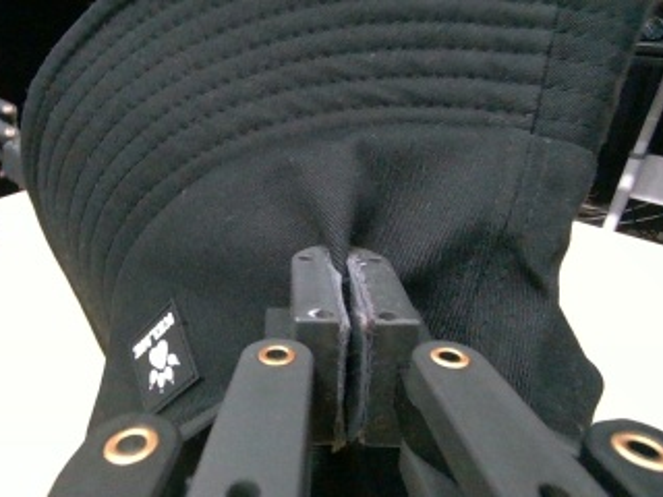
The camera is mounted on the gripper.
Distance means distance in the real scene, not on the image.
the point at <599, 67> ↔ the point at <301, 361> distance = 9.0 cm.
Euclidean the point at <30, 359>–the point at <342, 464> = 33.6 cm.
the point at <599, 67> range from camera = 10.1 cm.
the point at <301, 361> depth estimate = 6.7 cm.
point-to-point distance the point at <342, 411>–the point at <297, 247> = 3.9 cm.
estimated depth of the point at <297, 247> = 10.6 cm.
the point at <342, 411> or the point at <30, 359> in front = The point at <342, 411>.
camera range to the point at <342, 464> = 9.0 cm.
